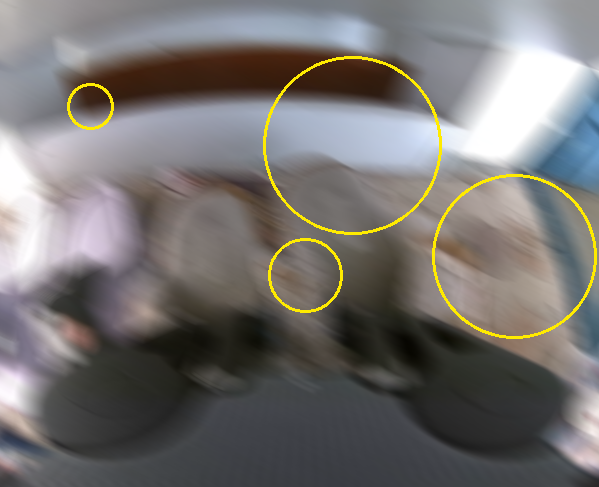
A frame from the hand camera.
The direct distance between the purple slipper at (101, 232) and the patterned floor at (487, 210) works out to 43cm.
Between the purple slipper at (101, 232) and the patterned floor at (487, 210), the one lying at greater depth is the patterned floor.
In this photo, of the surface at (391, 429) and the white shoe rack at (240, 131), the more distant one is the white shoe rack at (240, 131).
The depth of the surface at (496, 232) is 29cm.
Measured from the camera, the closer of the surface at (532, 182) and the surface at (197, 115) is the surface at (197, 115).
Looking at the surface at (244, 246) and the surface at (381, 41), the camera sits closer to the surface at (244, 246).
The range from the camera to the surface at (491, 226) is 29cm.
